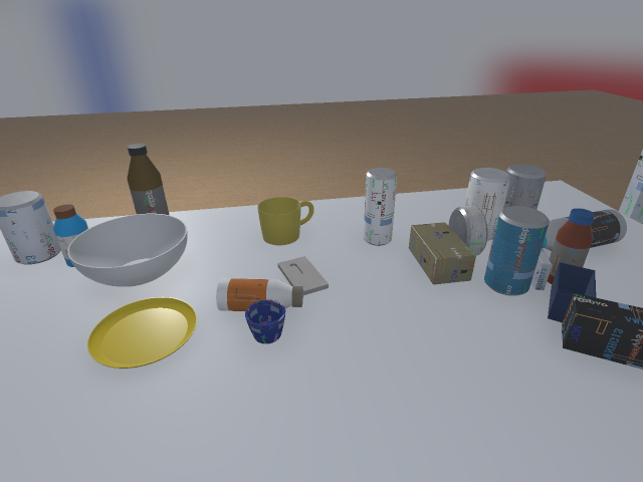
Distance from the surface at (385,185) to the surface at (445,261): 6.4 in
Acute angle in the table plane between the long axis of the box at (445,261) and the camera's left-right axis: 81 degrees
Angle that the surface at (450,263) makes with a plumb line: 1 degree
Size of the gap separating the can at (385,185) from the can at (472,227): 3.9 in
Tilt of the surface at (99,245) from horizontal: 58 degrees
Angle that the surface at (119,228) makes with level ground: 73 degrees
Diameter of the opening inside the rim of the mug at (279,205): 3.0 in
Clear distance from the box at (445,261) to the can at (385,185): 1.4 in
